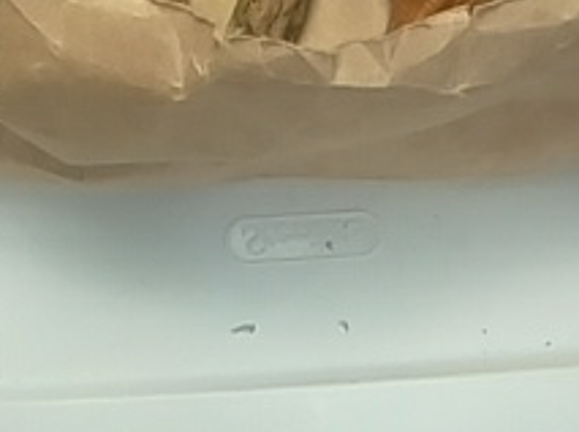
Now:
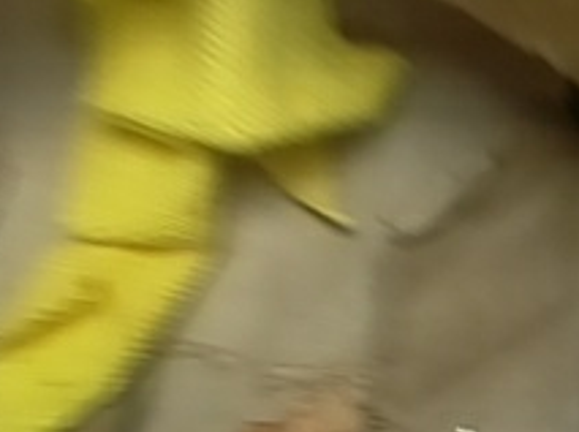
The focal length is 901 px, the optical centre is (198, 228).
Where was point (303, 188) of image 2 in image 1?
out of view
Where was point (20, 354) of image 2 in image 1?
out of view
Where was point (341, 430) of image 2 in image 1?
out of view
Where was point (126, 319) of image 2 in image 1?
out of view
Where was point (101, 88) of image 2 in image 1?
out of view
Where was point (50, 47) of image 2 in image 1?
out of view
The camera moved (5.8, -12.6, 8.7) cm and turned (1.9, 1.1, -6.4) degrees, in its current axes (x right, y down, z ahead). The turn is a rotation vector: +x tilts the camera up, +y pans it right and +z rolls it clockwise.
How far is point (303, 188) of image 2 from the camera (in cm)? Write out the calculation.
In image 1: out of view, so can't triangulate
Estimated depth ~ 21.5 cm
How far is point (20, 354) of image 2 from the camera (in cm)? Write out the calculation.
In image 1: out of view, so can't triangulate
Estimated depth ~ 20.5 cm
